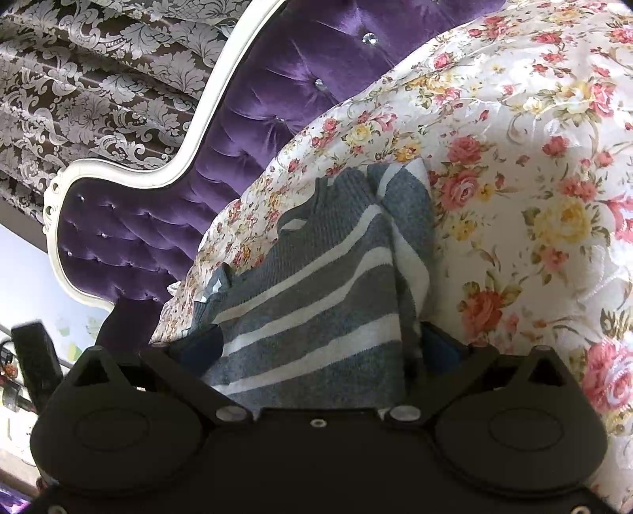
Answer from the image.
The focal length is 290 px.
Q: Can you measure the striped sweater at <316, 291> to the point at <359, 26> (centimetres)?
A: About 31.0 cm, straight-line.
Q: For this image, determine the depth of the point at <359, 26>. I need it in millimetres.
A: Roughly 267 mm.
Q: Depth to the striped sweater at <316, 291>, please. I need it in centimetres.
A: I'd estimate 18.8 cm.
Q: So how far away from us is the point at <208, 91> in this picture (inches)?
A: It's about 16.1 in away.
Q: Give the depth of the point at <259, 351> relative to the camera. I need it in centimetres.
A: 20.2 cm or so.
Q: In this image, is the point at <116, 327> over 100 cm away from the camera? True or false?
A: false
